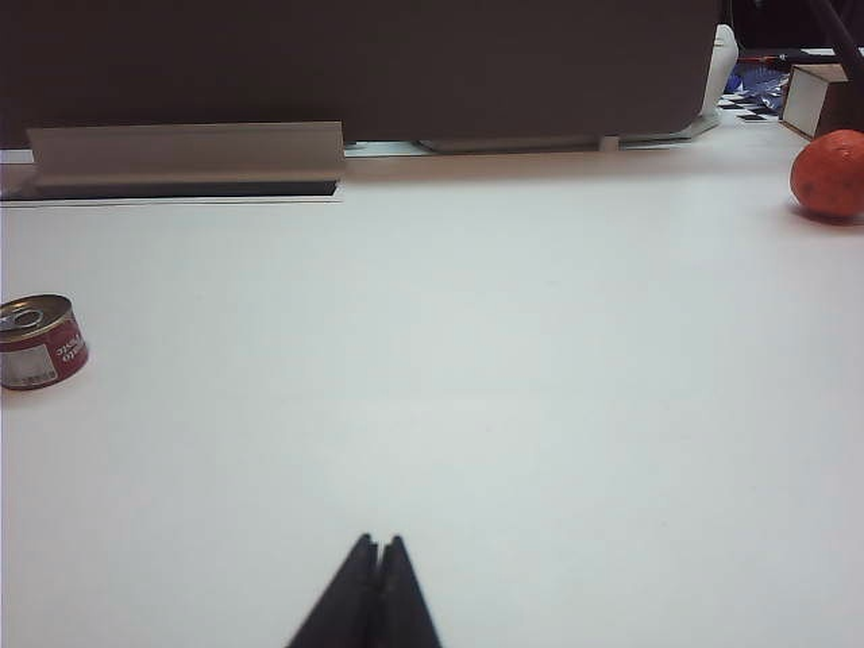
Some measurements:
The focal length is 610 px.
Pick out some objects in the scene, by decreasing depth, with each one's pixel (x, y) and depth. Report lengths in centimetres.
white plastic object: [724, 57]; 79.2 cm
cardboard box: [820, 100]; 75.8 cm
black monitor: [382, 69]; 69.4 cm
orange fruit: [826, 177]; 52.7 cm
small red tin can: [42, 343]; 36.4 cm

